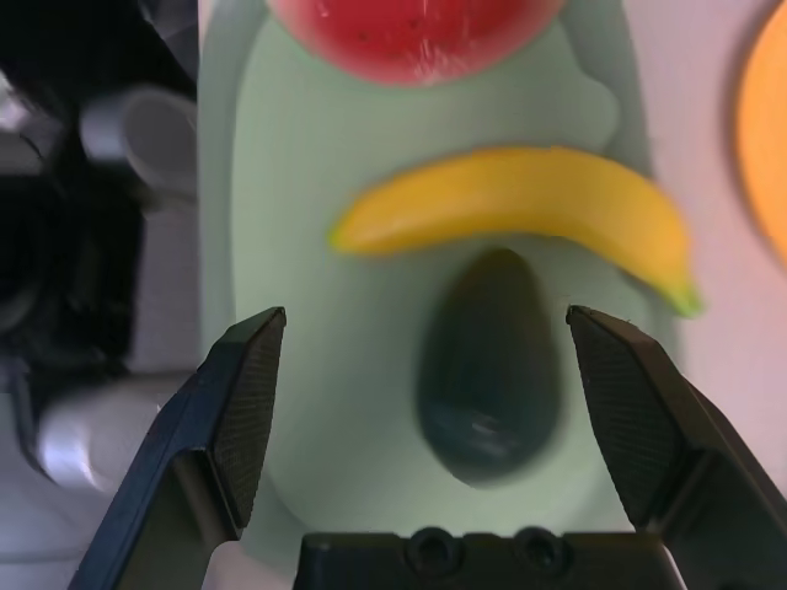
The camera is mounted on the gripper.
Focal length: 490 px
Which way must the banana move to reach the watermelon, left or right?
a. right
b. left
b
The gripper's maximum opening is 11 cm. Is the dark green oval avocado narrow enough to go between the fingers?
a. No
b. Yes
b
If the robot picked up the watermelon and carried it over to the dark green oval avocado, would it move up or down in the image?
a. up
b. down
b
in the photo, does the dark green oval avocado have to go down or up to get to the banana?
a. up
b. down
a
